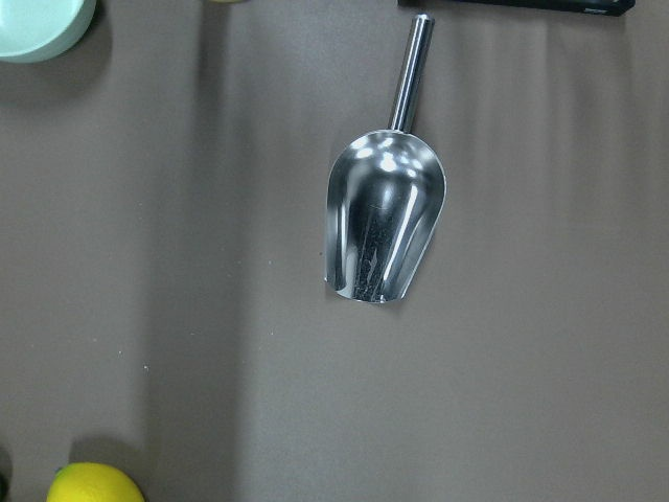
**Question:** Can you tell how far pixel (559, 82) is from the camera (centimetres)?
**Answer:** 44.7

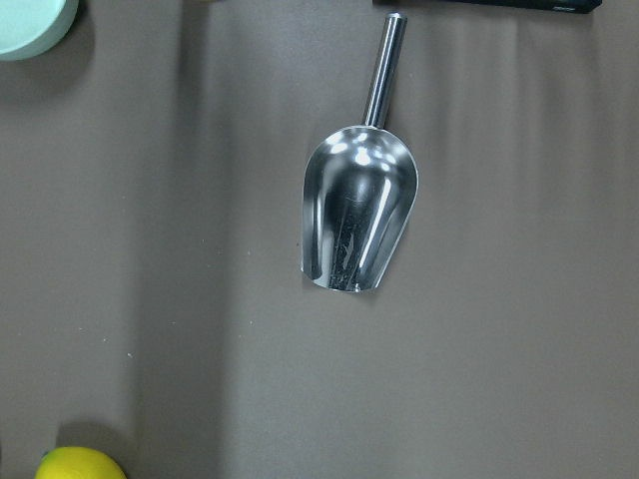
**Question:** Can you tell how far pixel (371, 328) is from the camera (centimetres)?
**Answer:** 43.2

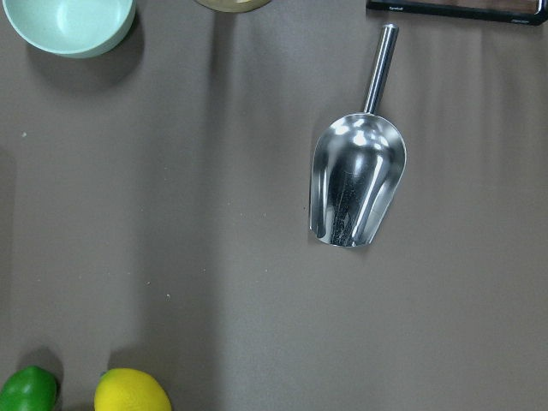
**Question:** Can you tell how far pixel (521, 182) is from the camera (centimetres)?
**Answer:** 46.6

